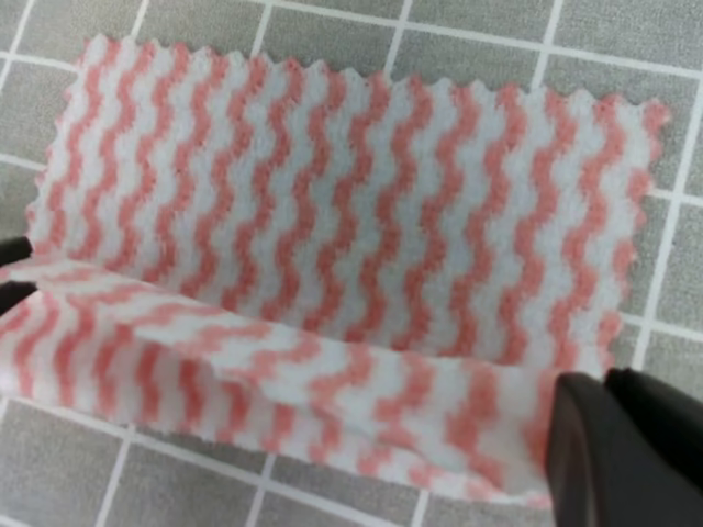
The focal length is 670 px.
Estimate how far from the lens pixel (37, 206) is. (in cm)
23.6 cm
Depth to pixel (393, 205), please. (in cm)
21.5 cm
How far is pixel (366, 47) from pixel (37, 206), in cm?
12.7 cm
Quick one: depth of pixel (366, 47), in cm?
22.7 cm
how far away is pixel (459, 134) from pixel (517, 295)
(in cm)
5.5 cm
Please identify which of pixel (54, 127) and pixel (517, 295) is nearest the camera.
pixel (517, 295)
What's the 3D distance pixel (601, 149) to pixel (393, 205), in cm?
6.5 cm
